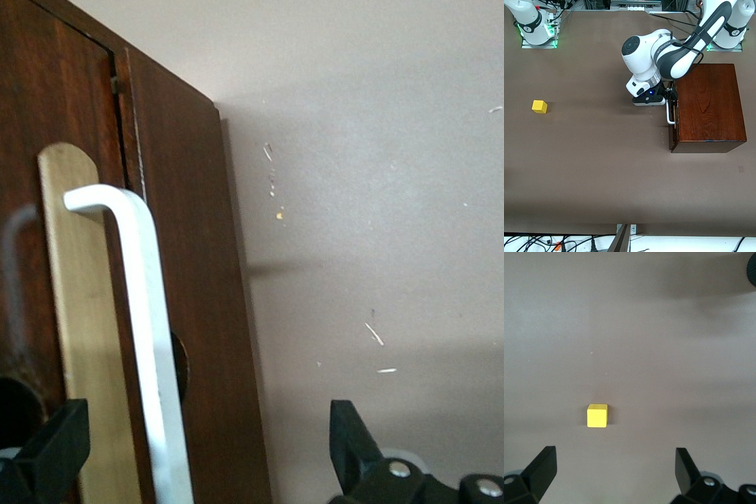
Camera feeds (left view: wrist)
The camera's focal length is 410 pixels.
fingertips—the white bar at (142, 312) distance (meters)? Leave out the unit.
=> 0.052
